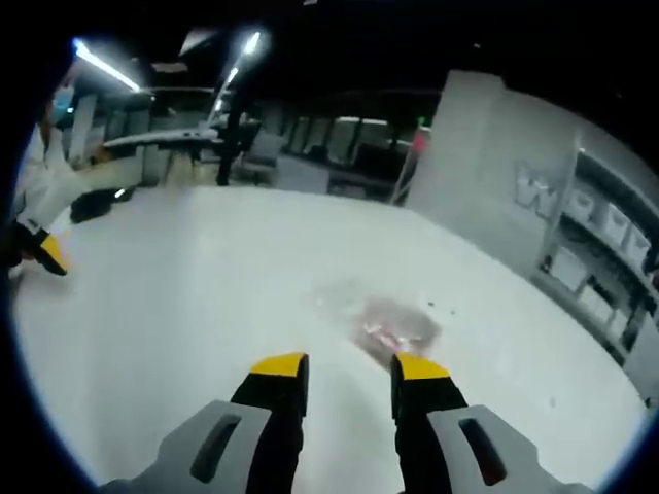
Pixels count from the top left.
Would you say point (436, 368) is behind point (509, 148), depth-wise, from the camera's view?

no

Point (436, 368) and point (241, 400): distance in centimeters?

~8 centimetres

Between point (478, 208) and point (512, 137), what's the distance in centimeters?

~103 centimetres

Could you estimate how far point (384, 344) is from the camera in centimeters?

~19 centimetres

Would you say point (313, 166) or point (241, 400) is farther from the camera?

point (313, 166)

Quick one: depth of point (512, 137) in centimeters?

~168 centimetres

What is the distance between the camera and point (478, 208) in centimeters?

~215 centimetres

